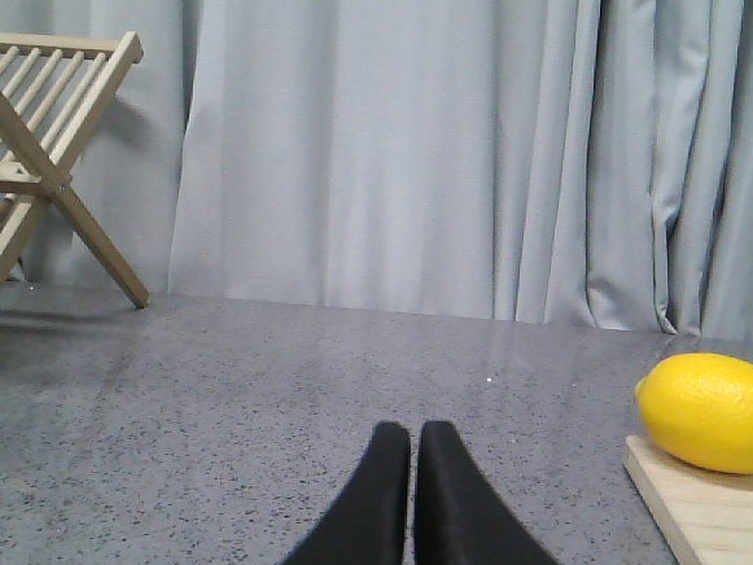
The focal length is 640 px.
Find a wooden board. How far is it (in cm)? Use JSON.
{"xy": [747, 537], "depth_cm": 30.2}
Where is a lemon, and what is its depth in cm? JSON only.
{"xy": [718, 411], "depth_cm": 33.8}
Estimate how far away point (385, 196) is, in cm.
71.8
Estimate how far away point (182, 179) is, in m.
0.709
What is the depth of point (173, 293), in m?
0.736
